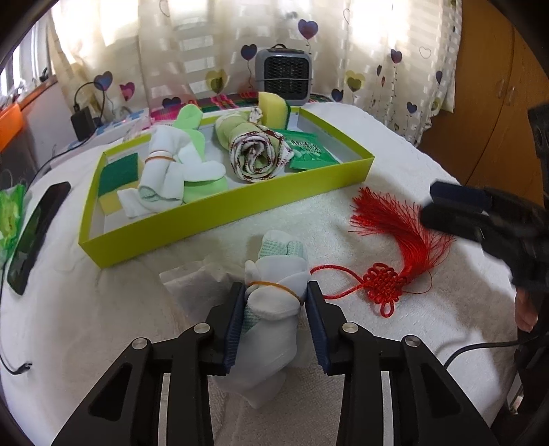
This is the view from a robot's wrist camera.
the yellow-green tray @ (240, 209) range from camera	0.159 m.
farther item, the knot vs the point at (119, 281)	The knot.
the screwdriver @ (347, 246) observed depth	Not in this picture.
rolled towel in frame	Yes.
